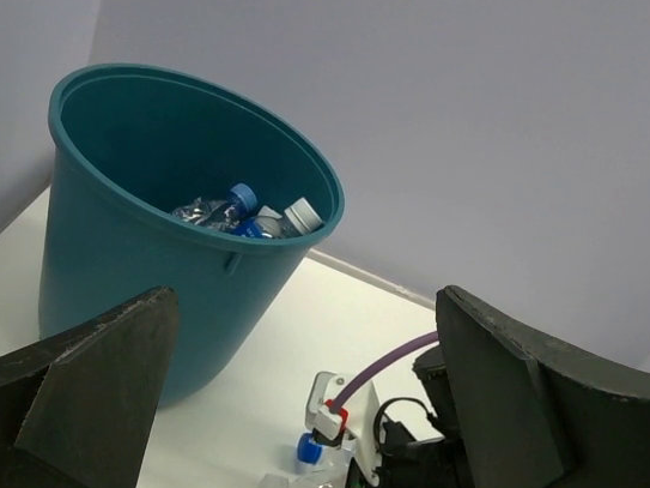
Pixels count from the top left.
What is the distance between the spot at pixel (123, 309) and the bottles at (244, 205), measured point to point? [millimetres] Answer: Approximately 380 mm.
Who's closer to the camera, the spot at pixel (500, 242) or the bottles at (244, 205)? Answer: The bottles at (244, 205) sits closer.
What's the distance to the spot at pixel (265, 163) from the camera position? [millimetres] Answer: It's 497 mm away.
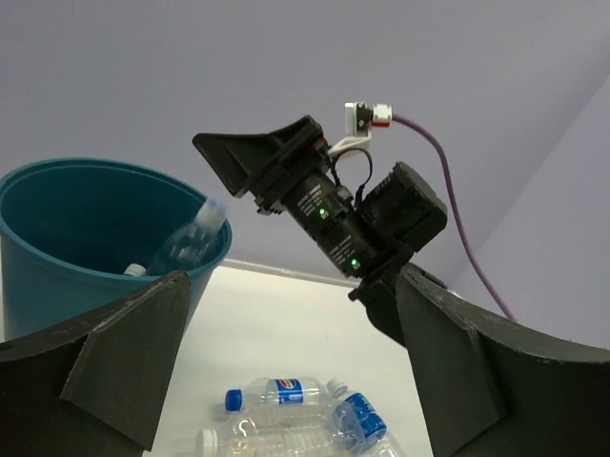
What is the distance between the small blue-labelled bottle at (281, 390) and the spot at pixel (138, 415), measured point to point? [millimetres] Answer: Approximately 502 mm.
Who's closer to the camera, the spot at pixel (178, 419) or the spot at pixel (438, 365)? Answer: The spot at pixel (438, 365) sits closer.
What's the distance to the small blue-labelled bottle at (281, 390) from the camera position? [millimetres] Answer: It's 568 mm away.
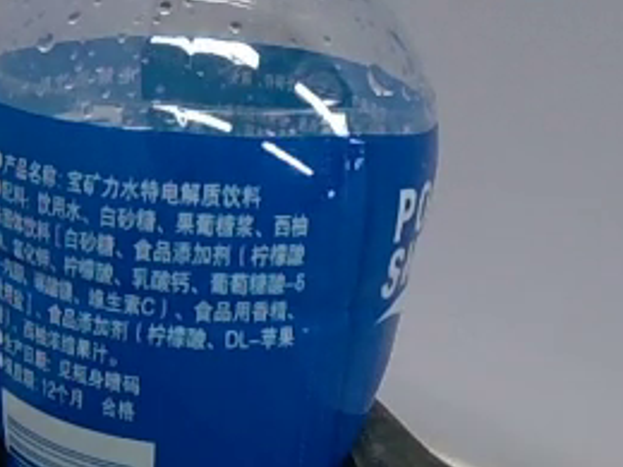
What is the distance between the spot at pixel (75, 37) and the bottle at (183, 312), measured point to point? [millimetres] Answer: Approximately 31 mm.
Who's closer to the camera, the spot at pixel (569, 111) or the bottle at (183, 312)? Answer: The bottle at (183, 312) sits closer.
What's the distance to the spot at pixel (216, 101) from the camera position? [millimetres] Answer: It's 94 mm away.
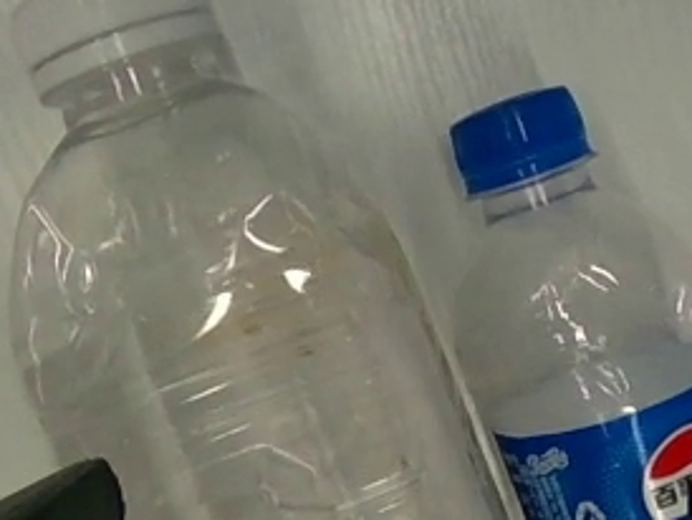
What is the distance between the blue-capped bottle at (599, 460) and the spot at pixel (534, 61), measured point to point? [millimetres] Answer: Approximately 103 mm.
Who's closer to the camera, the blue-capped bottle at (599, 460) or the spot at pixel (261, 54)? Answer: The blue-capped bottle at (599, 460) sits closer.
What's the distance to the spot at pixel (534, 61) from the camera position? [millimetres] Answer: It's 254 mm away.
